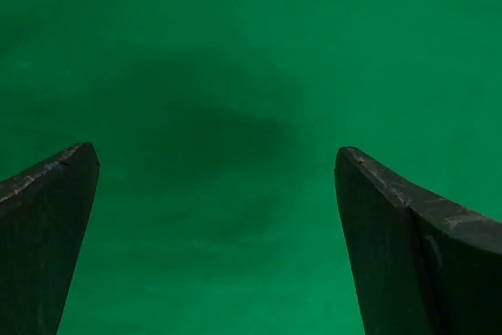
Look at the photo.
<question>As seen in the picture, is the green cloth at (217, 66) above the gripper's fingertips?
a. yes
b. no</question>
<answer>a</answer>
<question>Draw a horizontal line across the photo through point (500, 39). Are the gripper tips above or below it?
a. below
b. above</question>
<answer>a</answer>
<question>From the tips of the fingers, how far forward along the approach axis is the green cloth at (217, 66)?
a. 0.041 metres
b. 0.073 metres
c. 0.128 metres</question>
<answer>a</answer>
